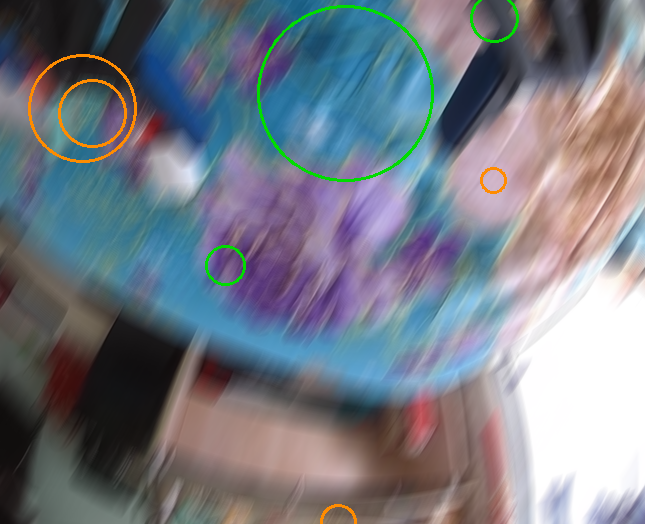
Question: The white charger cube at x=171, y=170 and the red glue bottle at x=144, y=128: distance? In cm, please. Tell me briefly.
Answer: Estimated: 4.0 cm.

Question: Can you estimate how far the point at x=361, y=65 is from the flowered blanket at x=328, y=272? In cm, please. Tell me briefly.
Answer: Straight line: 16.9 cm.

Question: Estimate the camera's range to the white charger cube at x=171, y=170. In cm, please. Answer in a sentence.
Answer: I'd say 16.4 cm.

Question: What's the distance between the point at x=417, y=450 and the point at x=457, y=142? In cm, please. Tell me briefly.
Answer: Somewhere around 156.4 cm.

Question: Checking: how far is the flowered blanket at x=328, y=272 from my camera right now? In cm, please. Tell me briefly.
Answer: Looks like 24.3 cm.

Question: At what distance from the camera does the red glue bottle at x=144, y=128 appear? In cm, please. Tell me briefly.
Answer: Close to 14.8 cm.

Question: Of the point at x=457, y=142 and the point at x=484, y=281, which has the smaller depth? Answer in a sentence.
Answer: That would be the point at x=457, y=142.

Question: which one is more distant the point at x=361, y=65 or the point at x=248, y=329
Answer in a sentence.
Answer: The point at x=248, y=329 is further.

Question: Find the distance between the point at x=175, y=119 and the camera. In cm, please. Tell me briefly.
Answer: Maybe 7.5 cm.

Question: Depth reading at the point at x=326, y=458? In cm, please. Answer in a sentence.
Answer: The point at x=326, y=458 sits about 114.9 cm away.

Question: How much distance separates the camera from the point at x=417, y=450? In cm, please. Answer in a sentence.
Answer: I'd say 114.0 cm.

